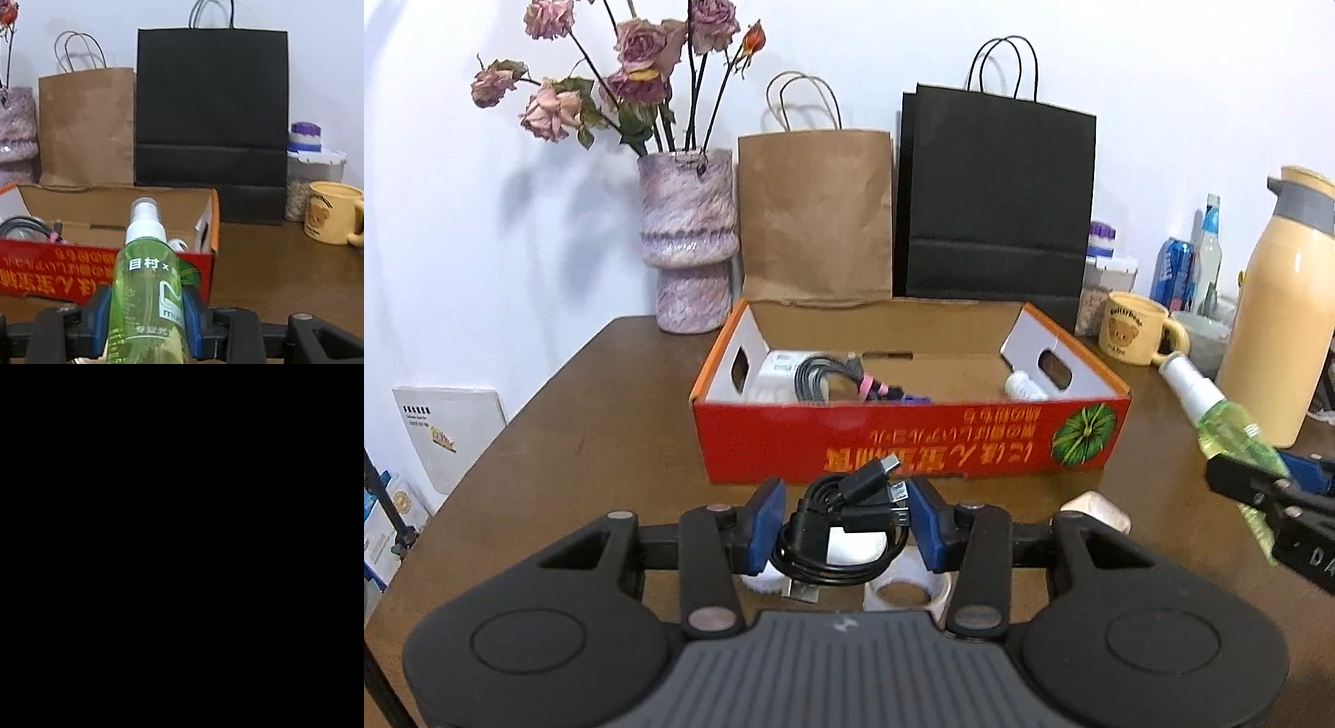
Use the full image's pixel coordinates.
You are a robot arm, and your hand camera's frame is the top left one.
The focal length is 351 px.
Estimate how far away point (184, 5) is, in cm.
60.4
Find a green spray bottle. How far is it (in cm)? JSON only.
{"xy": [148, 294], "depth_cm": 12.2}
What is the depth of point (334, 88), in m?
0.595
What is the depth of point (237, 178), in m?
0.569
